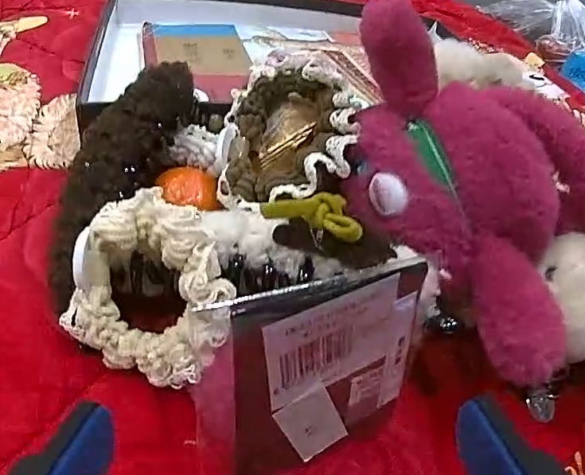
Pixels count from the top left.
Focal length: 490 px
[INFO] pixel (482, 311) observed depth (inches): 6
[INFO] pixel (518, 209) observed depth (inches): 7
[INFO] pixel (221, 1) observed depth (inches): 15
[INFO] pixel (306, 5) observed depth (inches): 16
